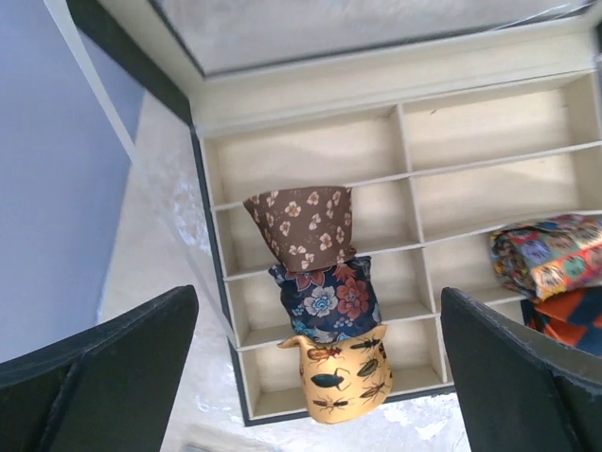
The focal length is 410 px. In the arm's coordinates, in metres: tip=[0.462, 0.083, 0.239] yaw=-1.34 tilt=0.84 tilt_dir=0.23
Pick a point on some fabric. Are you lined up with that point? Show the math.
Fabric: at (554, 253)
Spot straight below the gripper: (325, 258)
Offset right in the picture ≈ 0.173 m
Offset up in the picture ≈ 0.006 m
Picture right, in the arm's axes = (cos(yaw), sin(yaw)) = (cos(-1.34), sin(-1.34)) = (0.229, -0.973)
Picture up, in the arm's axes = (-sin(yaw), cos(yaw)) = (0.973, 0.229)
Move = offset right · picture right + offset up · picture up = 0.173 · (0.229, -0.973) + 0.006 · (0.973, 0.229) = (0.045, -0.167) m
Target = tip + move = (0.462, 0.083) + (0.045, -0.167) = (0.507, -0.084) m
Distance to move = √(0.045² + (-0.167)²) = 0.173 m
Lined up (within 0.02 m)? 0.173 ≥ 0.02, so no
